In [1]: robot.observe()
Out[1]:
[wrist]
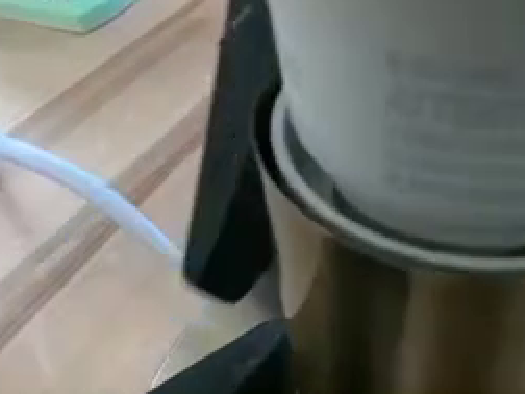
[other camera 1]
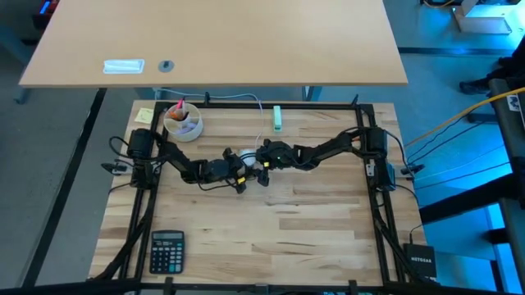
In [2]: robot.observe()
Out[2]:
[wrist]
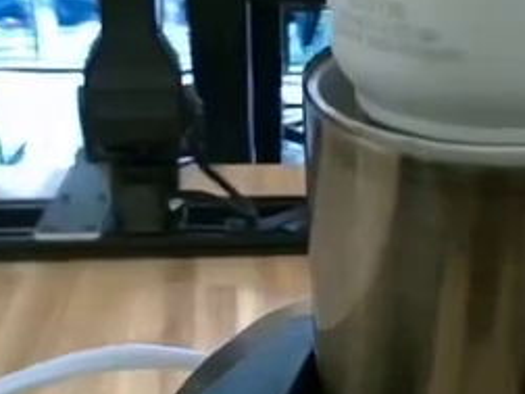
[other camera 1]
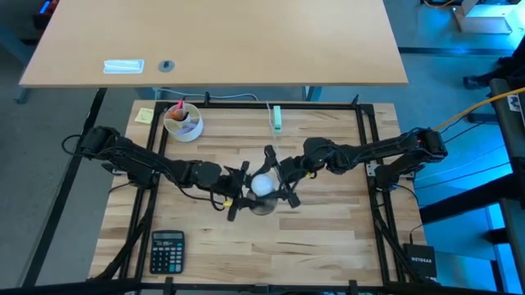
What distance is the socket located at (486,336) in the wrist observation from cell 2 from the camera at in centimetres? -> 6.5 centimetres
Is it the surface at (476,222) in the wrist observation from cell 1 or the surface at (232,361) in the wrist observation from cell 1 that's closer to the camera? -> The surface at (476,222) in the wrist observation from cell 1
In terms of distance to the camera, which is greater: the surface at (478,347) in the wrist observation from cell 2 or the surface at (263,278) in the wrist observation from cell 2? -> The surface at (263,278) in the wrist observation from cell 2
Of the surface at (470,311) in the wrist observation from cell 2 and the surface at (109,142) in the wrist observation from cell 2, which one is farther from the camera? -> The surface at (109,142) in the wrist observation from cell 2
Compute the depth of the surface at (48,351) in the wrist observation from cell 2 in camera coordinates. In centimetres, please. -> 48.7 centimetres
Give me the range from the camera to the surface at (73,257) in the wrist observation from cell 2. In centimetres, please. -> 58.8 centimetres
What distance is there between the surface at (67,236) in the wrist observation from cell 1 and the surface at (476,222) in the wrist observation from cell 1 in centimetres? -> 14.2 centimetres
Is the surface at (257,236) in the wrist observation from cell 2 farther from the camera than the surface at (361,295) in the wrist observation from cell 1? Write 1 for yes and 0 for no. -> 1
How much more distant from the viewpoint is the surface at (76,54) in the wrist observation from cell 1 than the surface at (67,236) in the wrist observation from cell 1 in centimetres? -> 7.0 centimetres
